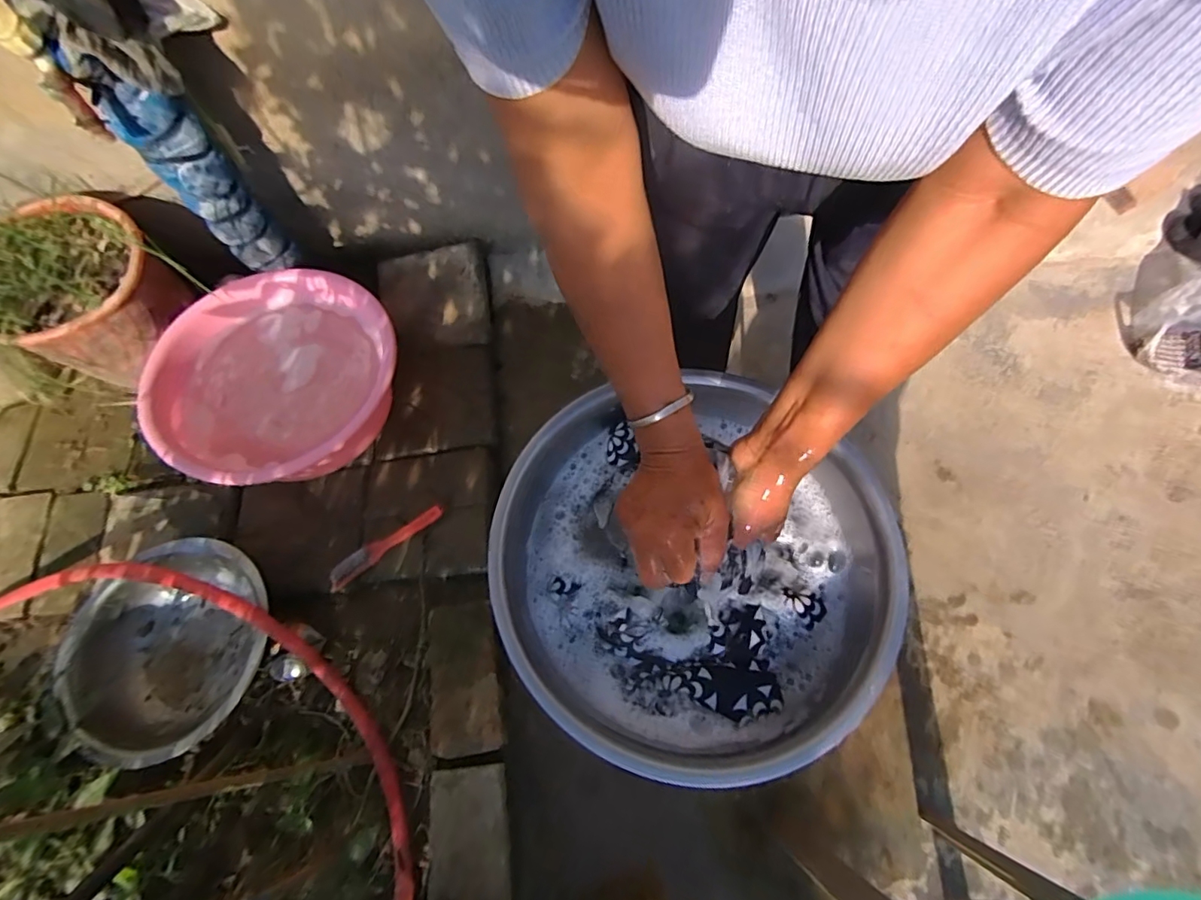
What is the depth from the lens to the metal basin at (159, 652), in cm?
91.6
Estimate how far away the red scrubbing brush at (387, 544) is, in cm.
101.1
